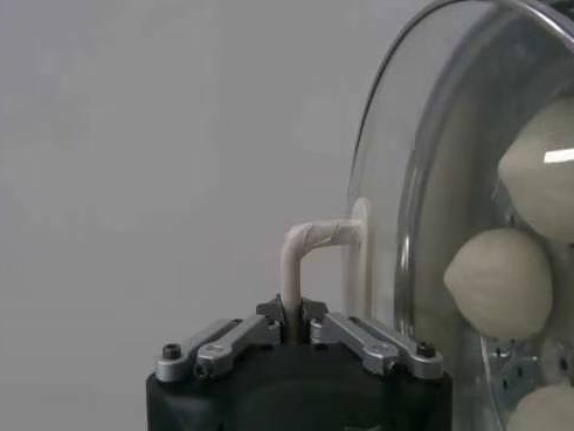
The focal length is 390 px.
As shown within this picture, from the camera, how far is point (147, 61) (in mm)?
524

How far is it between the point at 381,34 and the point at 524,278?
39.3cm

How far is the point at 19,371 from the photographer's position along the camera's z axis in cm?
48.0

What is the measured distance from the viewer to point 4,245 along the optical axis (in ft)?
1.616

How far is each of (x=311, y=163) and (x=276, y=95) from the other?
0.104m

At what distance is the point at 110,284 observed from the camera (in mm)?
496

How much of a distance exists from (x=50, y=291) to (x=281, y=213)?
323 millimetres

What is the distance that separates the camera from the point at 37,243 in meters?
0.495

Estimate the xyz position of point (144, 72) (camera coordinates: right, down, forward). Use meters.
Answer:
(-0.198, -0.198, 0.522)

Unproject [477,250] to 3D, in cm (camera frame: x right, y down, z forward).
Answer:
(12.5, 2.3, 25.9)

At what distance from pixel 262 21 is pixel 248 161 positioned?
7.76 inches

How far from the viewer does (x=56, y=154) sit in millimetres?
506

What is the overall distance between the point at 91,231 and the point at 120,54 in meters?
0.248

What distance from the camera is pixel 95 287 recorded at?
49.5cm

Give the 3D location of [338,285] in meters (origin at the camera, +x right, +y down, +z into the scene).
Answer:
(0.066, 0.091, 0.506)

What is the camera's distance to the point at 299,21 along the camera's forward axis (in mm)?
531

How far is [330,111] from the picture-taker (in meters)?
0.520

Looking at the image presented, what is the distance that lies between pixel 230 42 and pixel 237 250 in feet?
0.934
